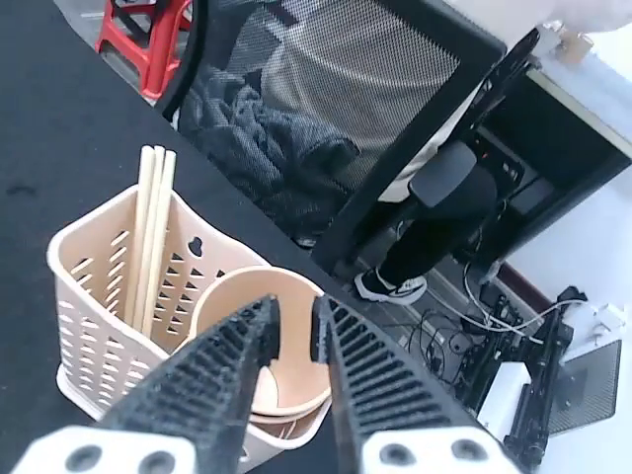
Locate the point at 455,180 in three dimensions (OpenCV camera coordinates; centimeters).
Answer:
(26.3, -9.2, 81.7)

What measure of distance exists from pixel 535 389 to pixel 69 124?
1049 mm

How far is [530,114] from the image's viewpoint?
3.762ft

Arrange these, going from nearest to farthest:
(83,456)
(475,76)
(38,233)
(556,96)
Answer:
(83,456) → (38,233) → (475,76) → (556,96)

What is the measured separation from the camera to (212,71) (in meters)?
0.784

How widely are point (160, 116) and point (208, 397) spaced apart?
18.06 inches

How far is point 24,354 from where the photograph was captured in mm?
317

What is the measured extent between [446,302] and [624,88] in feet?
2.419

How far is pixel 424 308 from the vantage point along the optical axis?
1288 mm

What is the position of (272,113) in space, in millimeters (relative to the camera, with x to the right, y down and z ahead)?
(-62, -190, 723)

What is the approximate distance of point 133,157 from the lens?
17.71 inches

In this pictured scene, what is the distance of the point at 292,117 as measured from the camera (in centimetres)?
70.1

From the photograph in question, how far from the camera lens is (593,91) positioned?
1.085 metres

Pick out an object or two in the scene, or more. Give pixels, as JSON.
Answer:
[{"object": "cup", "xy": [238, 297]}, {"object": "basket", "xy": [100, 297]}]

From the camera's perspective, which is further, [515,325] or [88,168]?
[515,325]

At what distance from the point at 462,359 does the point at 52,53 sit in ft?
3.774

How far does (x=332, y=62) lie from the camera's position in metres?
0.626

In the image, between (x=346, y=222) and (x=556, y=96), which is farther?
(x=556, y=96)
